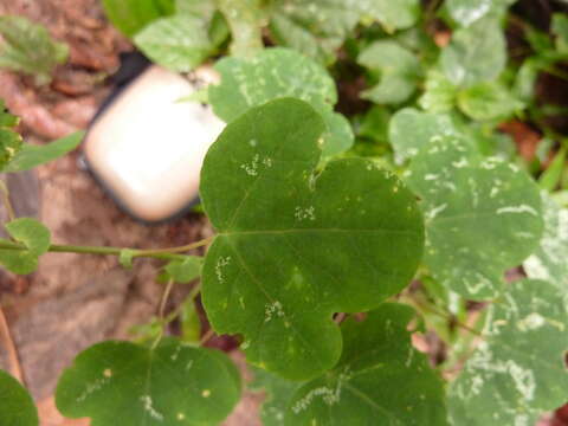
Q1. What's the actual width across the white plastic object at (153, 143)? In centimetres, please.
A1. 4.8 centimetres

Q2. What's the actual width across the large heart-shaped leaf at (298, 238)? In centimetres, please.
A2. 5.8 centimetres

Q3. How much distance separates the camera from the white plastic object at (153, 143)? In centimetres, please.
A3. 24.3 centimetres

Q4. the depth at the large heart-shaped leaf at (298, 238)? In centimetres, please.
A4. 15.8 centimetres

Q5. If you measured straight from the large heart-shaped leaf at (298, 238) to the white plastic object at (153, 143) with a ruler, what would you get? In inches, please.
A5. 4.0 inches

